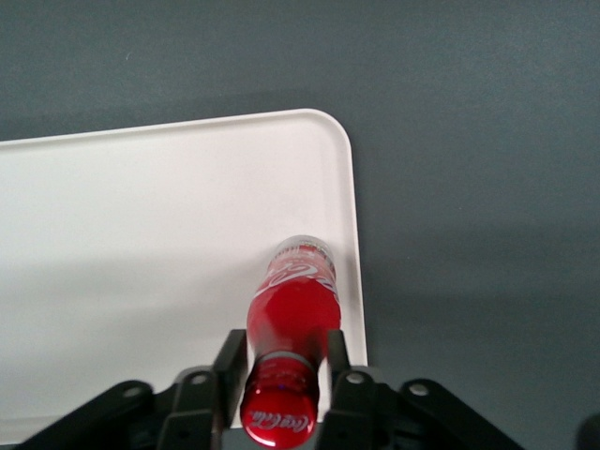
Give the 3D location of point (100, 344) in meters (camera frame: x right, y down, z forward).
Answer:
(-0.182, 0.107, 0.320)

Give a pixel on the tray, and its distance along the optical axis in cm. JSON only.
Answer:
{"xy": [142, 244], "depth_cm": 30.4}

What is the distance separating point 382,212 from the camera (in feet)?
0.981

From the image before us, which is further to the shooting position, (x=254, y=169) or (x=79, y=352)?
(x=79, y=352)

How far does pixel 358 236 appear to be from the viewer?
0.993ft

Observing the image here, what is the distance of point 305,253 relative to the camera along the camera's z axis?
245 millimetres

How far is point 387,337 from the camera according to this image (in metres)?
0.317

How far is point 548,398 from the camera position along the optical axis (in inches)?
12.76

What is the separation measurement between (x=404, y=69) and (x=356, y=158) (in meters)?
0.078

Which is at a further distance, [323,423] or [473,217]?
[473,217]

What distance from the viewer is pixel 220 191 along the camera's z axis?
296 mm

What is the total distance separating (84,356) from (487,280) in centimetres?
36.2

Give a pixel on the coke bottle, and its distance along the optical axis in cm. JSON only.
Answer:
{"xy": [292, 300], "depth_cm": 17.5}

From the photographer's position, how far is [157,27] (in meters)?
0.278

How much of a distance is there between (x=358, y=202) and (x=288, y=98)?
0.330ft

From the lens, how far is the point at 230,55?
281mm

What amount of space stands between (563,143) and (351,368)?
0.282 metres

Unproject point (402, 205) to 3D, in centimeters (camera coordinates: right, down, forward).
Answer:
(8.1, -1.6, 29.8)
